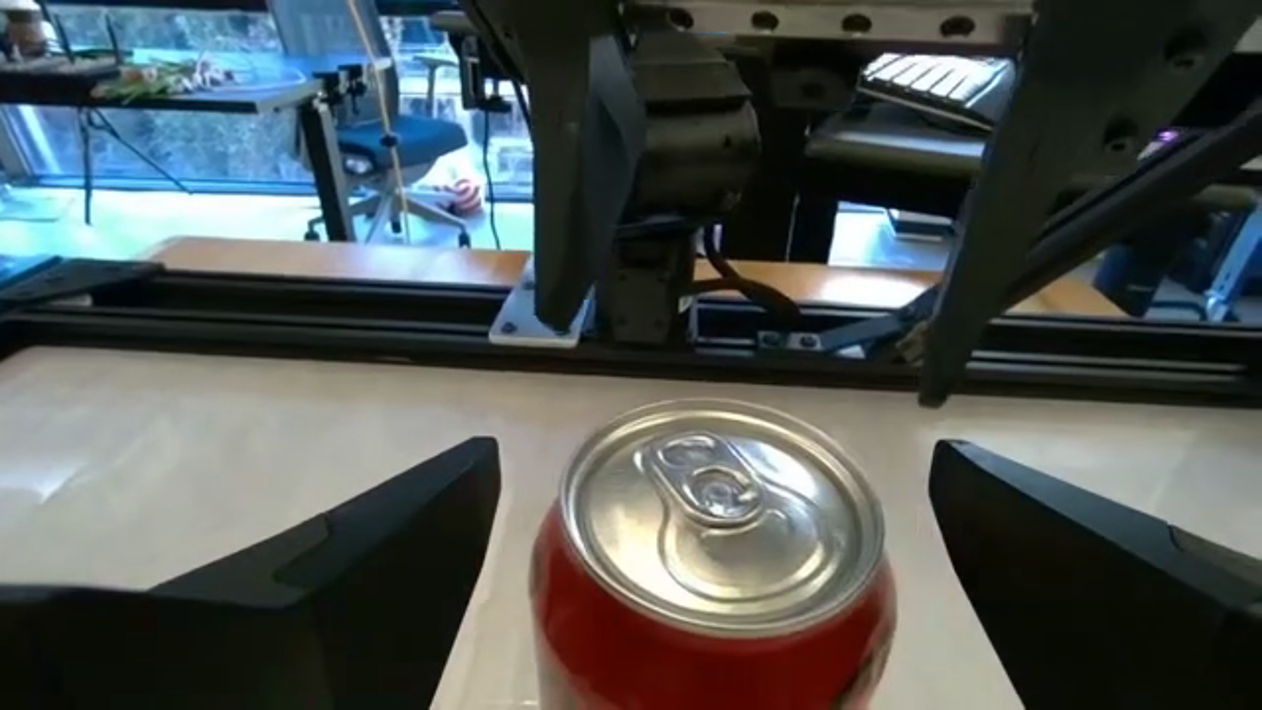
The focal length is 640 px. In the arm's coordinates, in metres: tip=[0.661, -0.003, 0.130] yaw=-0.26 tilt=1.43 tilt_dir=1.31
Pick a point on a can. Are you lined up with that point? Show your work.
Can: pixel (712, 580)
Going straight down, the gripper lands at: (695, 472)
Error right in the image ~ 0.002 m
Error up in the image ~ -0.021 m
Image right, in the arm's axes = (cos(yaw), sin(yaw)) = (cos(-0.26), sin(-0.26)) = (0.966, -0.257)
Image up, in the arm's axes = (-sin(yaw), cos(yaw)) = (0.257, 0.966)
Move = error right * image right + error up * image up = 0.002 * (0.966, -0.257) + (-0.021) * (0.257, 0.966) = (-0.003, -0.021) m
Target = tip + move = (0.661, -0.003) + (-0.003, -0.021) = (0.658, -0.024) m
Length of the move = sqrt((-0.003)**2 + (-0.021)**2) = 0.021 m
Lined up (within 0.02 m)? 0.021 >= 0.02, so no
